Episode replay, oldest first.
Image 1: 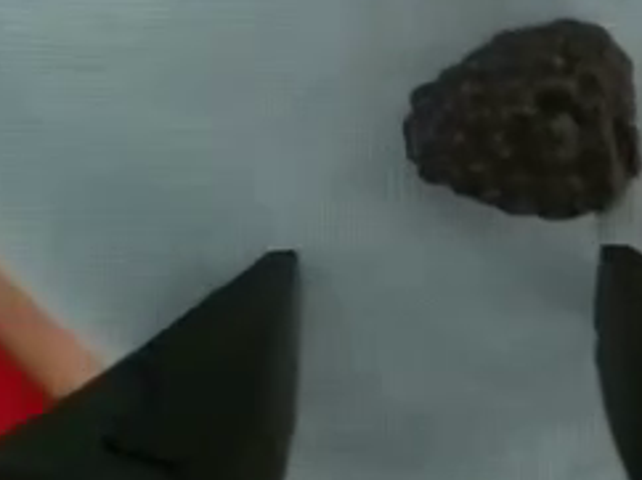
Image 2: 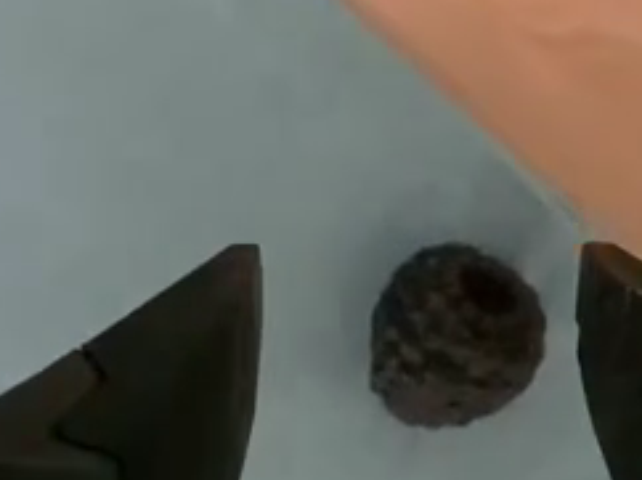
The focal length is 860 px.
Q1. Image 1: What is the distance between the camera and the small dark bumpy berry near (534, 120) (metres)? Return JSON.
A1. {"answer_m": 0.092}

